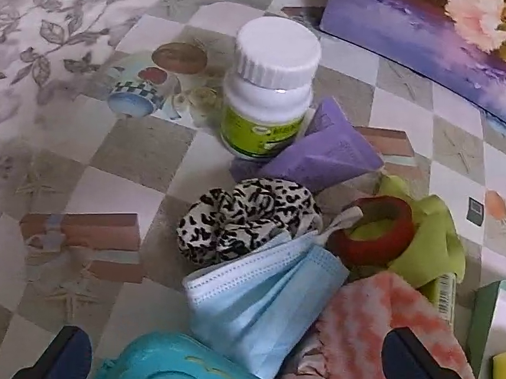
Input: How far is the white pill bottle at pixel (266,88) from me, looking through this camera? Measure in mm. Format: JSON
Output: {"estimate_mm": 198}
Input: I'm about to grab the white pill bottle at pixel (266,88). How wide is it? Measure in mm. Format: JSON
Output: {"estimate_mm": 55}
